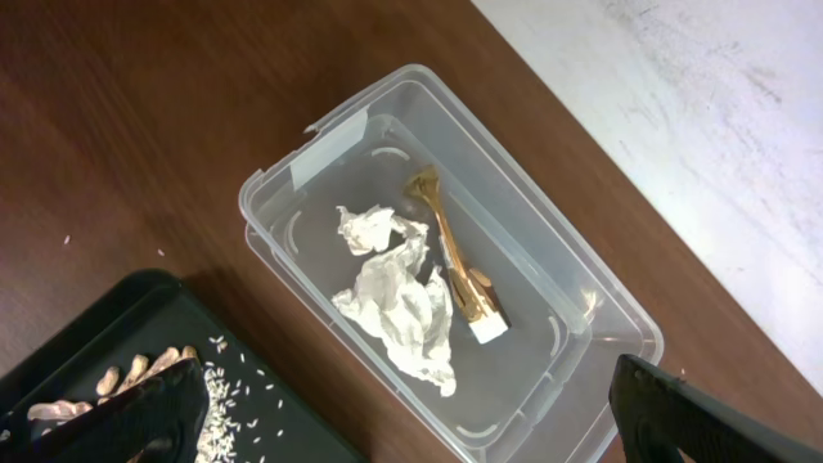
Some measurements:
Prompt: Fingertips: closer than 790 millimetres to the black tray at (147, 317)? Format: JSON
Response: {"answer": true}

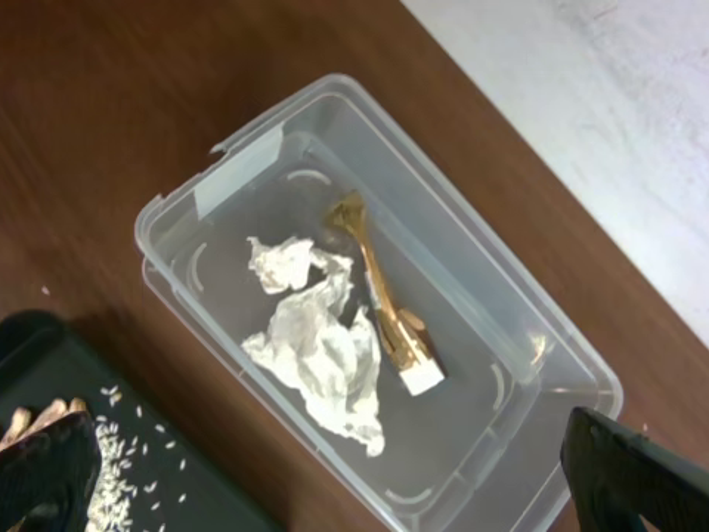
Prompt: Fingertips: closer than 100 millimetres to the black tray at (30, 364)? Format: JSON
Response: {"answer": false}

